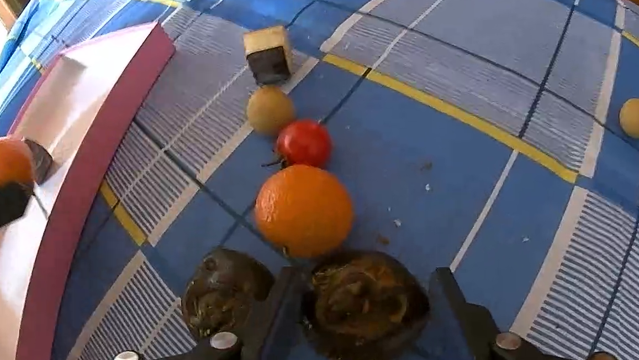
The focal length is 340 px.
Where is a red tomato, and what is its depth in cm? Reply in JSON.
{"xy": [303, 144], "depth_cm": 15.4}
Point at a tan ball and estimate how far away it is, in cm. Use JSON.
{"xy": [637, 119], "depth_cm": 14.7}
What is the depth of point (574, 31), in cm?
19.7
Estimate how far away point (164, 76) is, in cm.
21.5
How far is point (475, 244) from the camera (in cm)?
14.4
